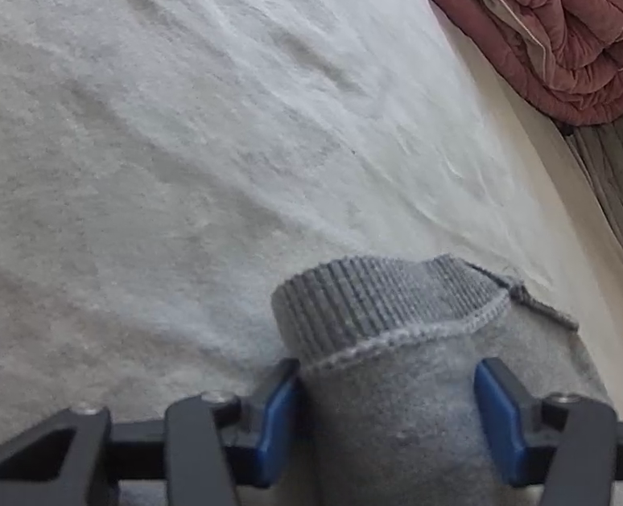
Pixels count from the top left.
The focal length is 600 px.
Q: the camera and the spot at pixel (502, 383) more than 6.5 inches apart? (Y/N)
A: N
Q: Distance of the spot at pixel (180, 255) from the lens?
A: 5.9 inches
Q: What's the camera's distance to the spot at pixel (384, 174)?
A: 11.3 inches
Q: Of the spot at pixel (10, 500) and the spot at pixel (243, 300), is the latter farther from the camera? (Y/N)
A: Y
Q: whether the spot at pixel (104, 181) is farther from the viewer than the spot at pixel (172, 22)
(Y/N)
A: N
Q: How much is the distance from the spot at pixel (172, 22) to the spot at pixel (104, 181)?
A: 3.3 inches
